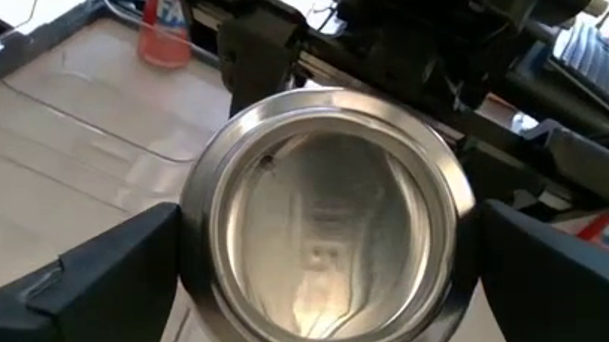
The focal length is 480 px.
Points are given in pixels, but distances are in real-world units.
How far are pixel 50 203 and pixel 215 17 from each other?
27.1cm

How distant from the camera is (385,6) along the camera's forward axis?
174mm

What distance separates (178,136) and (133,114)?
0.172 feet

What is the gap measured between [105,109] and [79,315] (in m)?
0.454

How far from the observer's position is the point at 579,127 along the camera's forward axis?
2.760 ft

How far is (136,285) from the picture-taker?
0.263ft

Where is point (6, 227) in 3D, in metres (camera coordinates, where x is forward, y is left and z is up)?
(0.349, 0.224, -0.043)

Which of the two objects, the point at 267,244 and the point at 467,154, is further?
the point at 467,154

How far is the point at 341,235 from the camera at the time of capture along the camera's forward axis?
0.104m

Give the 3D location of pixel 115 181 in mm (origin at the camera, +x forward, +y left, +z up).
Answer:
(419, 168, -9)

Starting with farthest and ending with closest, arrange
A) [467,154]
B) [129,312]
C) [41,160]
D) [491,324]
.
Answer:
[491,324]
[41,160]
[467,154]
[129,312]

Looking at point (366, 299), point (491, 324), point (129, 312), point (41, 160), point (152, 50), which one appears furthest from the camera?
point (152, 50)

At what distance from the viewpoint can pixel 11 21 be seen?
18.65 inches

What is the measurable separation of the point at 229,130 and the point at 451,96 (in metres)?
0.112

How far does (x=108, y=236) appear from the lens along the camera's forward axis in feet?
0.272

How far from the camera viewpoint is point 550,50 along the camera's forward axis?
35.41 inches

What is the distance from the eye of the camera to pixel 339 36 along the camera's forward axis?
187 millimetres

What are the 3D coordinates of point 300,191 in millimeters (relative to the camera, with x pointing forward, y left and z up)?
(104, 1, -4)

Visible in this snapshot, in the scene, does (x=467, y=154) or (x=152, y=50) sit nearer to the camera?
(x=467, y=154)

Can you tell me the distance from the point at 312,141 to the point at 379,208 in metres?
0.020

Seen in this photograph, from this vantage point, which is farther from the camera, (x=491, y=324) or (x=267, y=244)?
(x=491, y=324)

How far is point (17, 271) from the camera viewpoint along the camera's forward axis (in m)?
0.331

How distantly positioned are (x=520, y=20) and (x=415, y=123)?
6.4 centimetres
